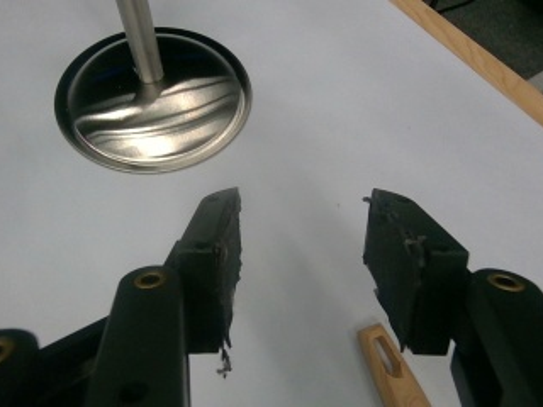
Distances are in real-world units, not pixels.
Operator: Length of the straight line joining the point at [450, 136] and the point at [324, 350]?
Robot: 196 mm.
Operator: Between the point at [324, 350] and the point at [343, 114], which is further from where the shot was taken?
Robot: The point at [343, 114].
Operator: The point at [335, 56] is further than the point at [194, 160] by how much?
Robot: 65 mm.
